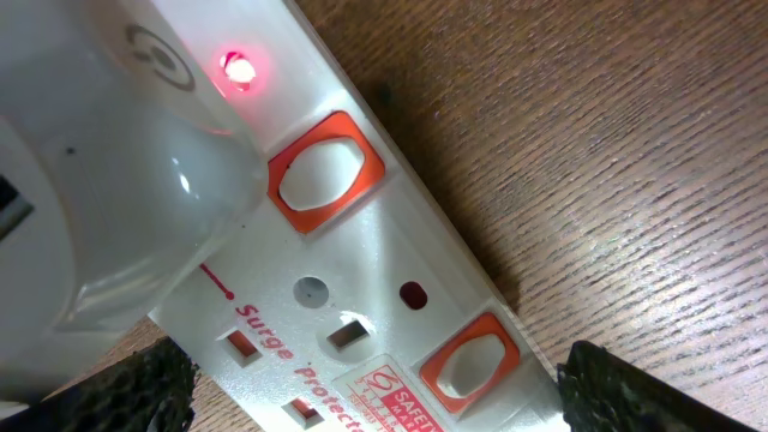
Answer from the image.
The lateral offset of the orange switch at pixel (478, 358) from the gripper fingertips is 2 centimeters right.
